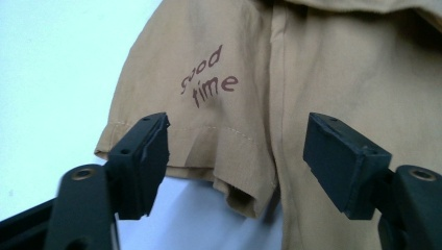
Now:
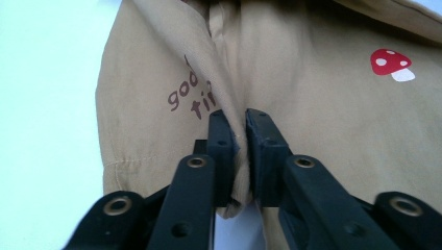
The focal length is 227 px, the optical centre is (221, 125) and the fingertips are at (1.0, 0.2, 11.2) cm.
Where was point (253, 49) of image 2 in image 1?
[317, 52]
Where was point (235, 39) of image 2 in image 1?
[296, 39]
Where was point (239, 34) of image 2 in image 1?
[302, 35]
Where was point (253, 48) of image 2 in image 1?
[317, 51]
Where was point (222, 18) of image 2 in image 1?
[285, 17]
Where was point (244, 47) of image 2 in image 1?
[306, 49]
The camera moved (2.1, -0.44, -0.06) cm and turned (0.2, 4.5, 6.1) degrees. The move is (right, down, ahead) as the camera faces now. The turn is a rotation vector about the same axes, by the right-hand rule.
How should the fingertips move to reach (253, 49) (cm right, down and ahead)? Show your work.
In image 1: (317, 52)
Lens distortion: small
With the camera's turn undone = (317, 52) rotated by (-0.2, -4.5, -6.1) degrees = (289, 46)
Parallax in x = 289 - 253 = 36 px
Pixels from centre = 289 - 221 = 68 px
Depth = (focal length · move right - pixels from centre · move ahead) / parallax = (227 · 2.1 - 68 · (-0.06)) / 36 = (476.7 - (-4.08)) / 36 = 480.78 / 36 = 13.4 cm
Right of the camera = (x - centre x) · depth / focal length = (253 - 221) · 13.4 / 227 = 1.9 cm
Down from the camera = (y - centre y) · depth / focal length = (49 - 125) · 13.4 / 227 = -4.5 cm
Offset = (right, down, depth) - fingertips = (1.9, -4.5, 13.4) - (1.0, 0.2, 11.2) = (0.9, -4.7, 2.2) cm
Would closing now pinch that exact spot? no
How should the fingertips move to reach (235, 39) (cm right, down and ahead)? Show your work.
In image 1: (296, 39)
Lens distortion: small
With the camera's turn undone = (296, 39) rotated by (-0.2, -4.5, -6.1) degrees = (267, 35)
Parallax in x = 267 - 235 = 32 px
Pixels from centre = 267 - 221 = 46 px
Depth = (focal length · move right - pixels from centre · move ahead) / parallax = (227 · 2.1 - 46 · (-0.06)) / 32 = (476.7 - (-2.76)) / 32 = 479.46 / 32 = 15.0 cm
Right of the camera = (x - centre x) · depth / focal length = (235 - 221) · 15.0 / 227 = 0.9 cm
Down from the camera = (y - centre y) · depth / focal length = (39 - 125) · 15.0 / 227 = -5.7 cm
Offset = (right, down, depth) - fingertips = (0.9, -5.7, 15.0) - (1.0, 0.2, 11.2) = (-0.1, -5.9, 3.8) cm
Would closing now pinch that exact spot? no
